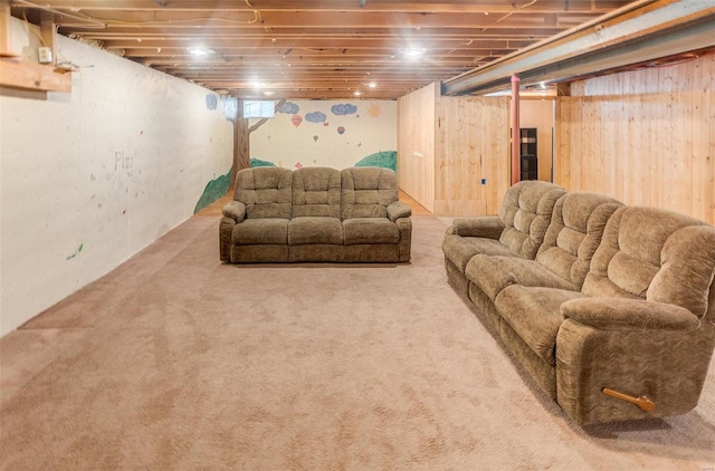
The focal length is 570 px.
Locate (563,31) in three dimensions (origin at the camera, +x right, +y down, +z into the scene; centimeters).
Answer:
(164, -162, 452)

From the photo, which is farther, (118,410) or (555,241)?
(555,241)

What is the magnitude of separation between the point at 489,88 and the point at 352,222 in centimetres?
346

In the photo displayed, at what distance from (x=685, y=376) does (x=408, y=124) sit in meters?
9.47

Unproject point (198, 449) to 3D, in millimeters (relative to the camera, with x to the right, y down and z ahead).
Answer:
(-658, 884, 2355)

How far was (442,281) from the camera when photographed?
16.4ft

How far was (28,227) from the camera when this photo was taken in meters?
3.99

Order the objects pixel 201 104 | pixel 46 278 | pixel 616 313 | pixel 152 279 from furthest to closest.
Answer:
pixel 201 104, pixel 152 279, pixel 46 278, pixel 616 313

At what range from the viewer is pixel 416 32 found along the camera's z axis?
4.78 metres

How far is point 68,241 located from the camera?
4609 millimetres

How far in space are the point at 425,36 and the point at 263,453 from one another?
3.84 meters

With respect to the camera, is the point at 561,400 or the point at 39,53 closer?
the point at 561,400

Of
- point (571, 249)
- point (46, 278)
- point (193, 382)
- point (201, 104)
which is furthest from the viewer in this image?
point (201, 104)

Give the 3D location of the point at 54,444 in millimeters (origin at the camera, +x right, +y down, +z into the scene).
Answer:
(-1265, 874, 2377)

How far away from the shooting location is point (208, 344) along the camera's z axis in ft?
11.6

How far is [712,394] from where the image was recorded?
2846 millimetres

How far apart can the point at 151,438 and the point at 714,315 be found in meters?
2.49

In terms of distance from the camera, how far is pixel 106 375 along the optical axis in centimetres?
308

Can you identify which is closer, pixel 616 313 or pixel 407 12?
pixel 616 313

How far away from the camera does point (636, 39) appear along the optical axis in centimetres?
423

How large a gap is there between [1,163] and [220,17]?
1775mm

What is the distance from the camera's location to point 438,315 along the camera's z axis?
4109 millimetres

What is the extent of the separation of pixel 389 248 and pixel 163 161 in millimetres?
3340
